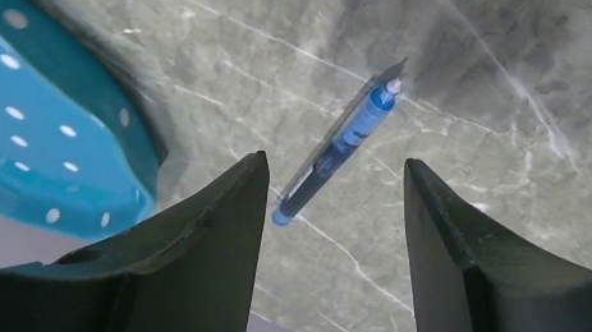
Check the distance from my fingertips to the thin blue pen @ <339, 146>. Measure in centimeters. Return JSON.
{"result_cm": 3.2}
